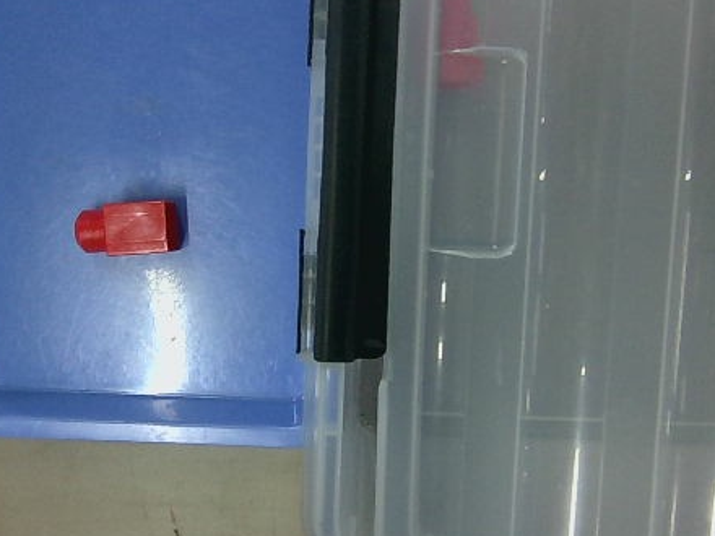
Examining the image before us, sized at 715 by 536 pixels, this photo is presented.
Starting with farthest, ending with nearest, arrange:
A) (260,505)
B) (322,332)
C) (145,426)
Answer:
(260,505)
(145,426)
(322,332)

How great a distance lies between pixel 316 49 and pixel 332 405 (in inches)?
5.77

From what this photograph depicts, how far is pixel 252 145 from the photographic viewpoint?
0.472 m

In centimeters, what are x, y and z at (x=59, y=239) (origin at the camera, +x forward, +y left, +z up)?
(47.1, 18.7, 1.8)

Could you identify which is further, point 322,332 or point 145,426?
point 145,426

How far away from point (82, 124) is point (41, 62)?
44 millimetres

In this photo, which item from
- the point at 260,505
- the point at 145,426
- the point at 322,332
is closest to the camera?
the point at 322,332

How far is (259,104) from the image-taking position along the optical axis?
1.542ft

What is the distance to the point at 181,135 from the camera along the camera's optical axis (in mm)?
470

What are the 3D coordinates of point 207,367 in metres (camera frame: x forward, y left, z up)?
(0.481, 0.097, -0.064)

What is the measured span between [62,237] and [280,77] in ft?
0.556

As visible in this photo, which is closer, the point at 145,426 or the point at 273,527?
the point at 145,426

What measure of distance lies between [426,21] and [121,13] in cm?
24.4

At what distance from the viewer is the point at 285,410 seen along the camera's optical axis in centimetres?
47.4

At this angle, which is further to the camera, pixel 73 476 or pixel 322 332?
pixel 73 476

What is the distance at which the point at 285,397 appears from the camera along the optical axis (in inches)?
19.02

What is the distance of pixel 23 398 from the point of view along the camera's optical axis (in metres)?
0.469

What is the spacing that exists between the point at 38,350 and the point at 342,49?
11.75 inches

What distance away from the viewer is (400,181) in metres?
0.303

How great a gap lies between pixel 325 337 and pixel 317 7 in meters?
0.134

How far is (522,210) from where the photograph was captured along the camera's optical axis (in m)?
0.327

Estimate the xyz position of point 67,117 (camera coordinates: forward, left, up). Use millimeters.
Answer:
(466, 179, 93)

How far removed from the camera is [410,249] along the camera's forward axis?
1.003 ft
